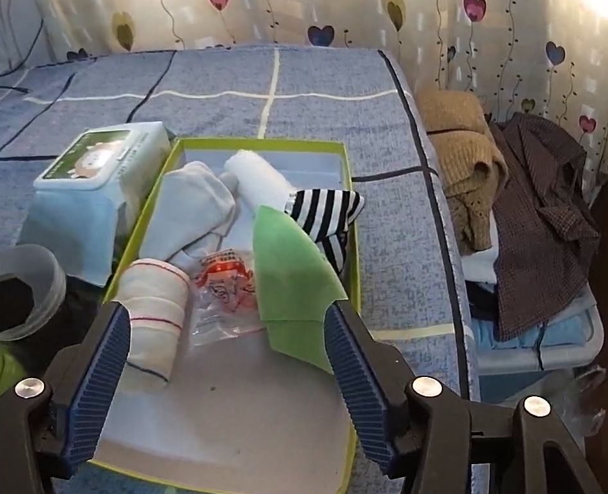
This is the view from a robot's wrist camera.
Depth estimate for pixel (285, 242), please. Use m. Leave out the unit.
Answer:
0.236
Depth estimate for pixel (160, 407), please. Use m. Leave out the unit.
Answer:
0.213
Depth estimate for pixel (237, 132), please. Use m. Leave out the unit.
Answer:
0.405
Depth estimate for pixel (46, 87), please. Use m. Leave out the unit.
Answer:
0.488
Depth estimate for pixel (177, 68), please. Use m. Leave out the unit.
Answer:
0.516
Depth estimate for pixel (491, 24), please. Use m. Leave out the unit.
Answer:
0.600
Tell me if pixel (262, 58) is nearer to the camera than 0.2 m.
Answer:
no
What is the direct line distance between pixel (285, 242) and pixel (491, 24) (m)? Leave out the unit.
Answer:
0.656
